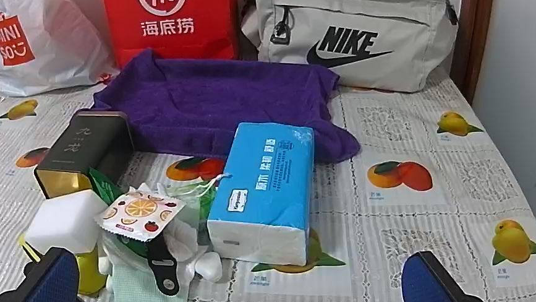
Query: Would the white Miniso bag at column 23, row 20 sit on the left once the photo is rotated through 180 degrees?
Result: no
Query: If the robot shifts sideways to the camera's right, does it go toward or away from the white sponge block at column 62, row 219?
Result: away from
Query: Sweeping your eyes across from the right edge, would the white Miniso bag at column 23, row 20 be seen after or before the midpoint?
Result: after
Query: Which should a helper touch first if told to work through the objects from left to right in this photo, the white sponge block at column 62, row 219 or the blue tissue pack at column 266, row 190?
Result: the white sponge block
